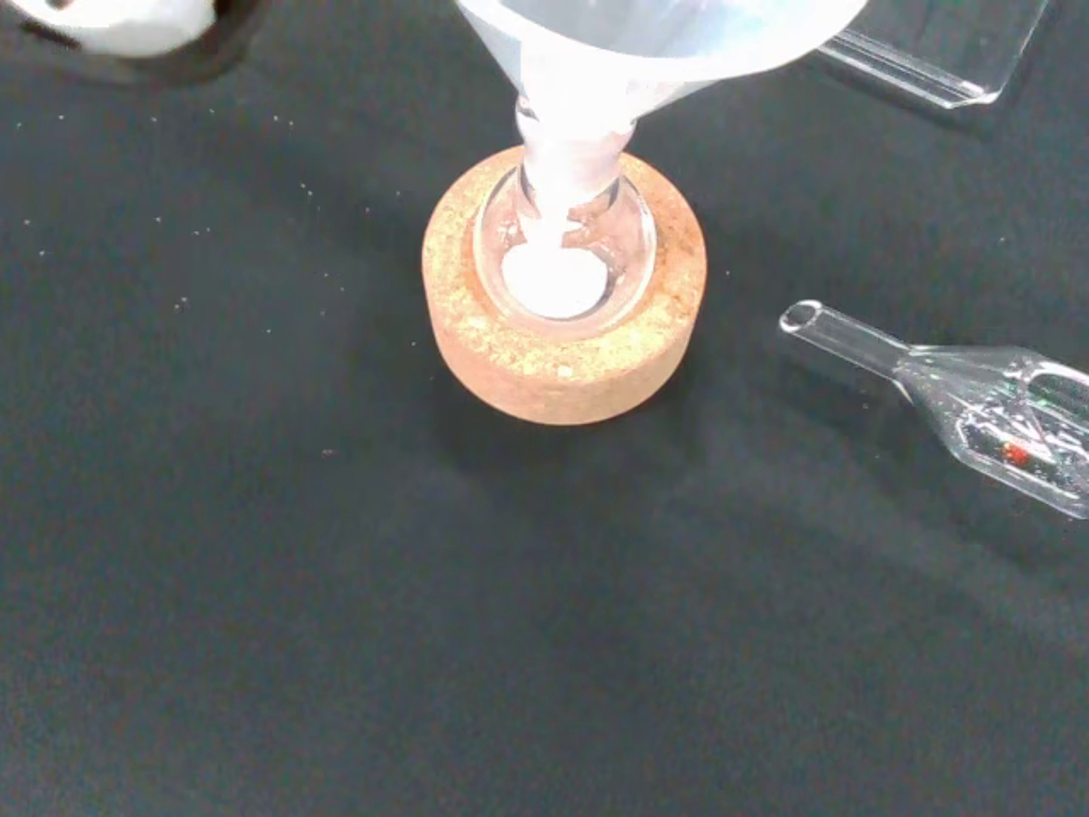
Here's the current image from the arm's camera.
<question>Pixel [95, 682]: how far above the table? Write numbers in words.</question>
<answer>Zero centimetres.</answer>
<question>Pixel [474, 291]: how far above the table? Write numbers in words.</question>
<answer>Three centimetres.</answer>
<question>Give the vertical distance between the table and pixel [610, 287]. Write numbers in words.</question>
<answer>Three centimetres.</answer>
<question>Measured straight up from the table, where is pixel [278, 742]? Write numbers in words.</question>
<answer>Zero centimetres.</answer>
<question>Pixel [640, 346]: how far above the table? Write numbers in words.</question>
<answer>Three centimetres.</answer>
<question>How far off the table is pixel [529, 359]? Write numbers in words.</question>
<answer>Three centimetres.</answer>
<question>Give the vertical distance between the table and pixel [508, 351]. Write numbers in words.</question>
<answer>Three centimetres.</answer>
